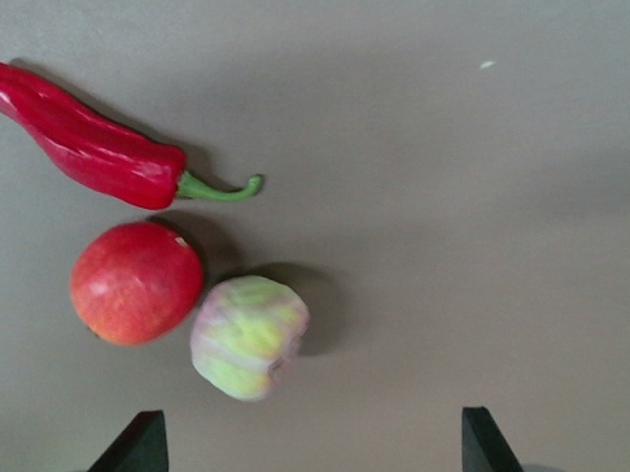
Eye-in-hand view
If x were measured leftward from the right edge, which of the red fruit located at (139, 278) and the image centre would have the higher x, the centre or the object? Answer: the object
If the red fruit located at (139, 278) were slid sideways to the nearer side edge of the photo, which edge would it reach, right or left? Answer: left
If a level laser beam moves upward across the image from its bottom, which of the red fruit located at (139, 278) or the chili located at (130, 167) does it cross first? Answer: the red fruit
